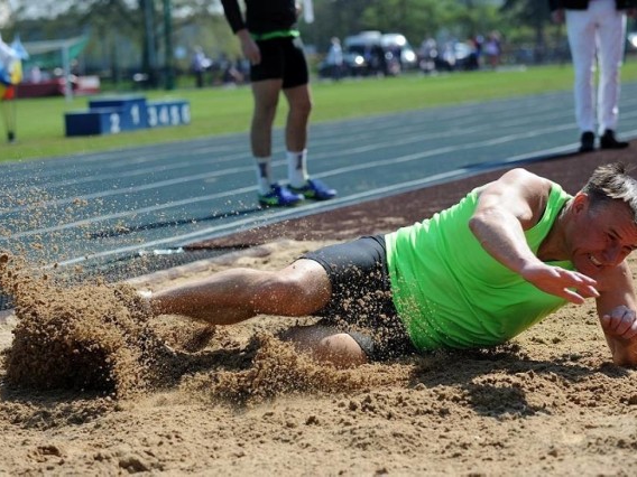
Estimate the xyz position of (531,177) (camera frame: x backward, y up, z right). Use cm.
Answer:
(-403, 23, 79)

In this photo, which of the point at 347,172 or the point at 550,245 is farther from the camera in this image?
the point at 347,172

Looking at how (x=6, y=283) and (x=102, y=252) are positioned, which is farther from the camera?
(x=102, y=252)

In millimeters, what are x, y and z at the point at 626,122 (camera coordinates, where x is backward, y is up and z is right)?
(-16072, 1720, 4562)

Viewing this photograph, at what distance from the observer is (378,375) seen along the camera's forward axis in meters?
3.96

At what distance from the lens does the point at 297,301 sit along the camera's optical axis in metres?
4.07

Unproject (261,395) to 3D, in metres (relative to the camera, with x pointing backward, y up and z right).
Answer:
(-3.84, -0.56, -0.20)

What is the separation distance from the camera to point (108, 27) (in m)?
60.3

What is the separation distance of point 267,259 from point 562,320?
2070 mm

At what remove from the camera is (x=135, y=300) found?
13.8 feet

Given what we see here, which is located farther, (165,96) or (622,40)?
(165,96)

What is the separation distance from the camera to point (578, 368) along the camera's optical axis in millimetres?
4068

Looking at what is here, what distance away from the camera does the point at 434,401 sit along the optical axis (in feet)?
11.9

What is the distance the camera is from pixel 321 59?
2376 inches

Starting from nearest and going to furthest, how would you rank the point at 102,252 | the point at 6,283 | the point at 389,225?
the point at 6,283 → the point at 102,252 → the point at 389,225

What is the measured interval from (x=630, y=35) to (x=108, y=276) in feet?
187

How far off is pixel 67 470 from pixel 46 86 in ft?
120

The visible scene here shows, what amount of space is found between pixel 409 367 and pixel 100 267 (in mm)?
2094

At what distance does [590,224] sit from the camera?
3.79m

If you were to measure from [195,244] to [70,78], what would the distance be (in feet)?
94.0

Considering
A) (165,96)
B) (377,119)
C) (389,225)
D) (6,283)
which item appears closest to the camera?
(6,283)

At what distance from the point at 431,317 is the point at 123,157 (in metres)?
9.32

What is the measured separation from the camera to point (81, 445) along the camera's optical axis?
11.1 ft
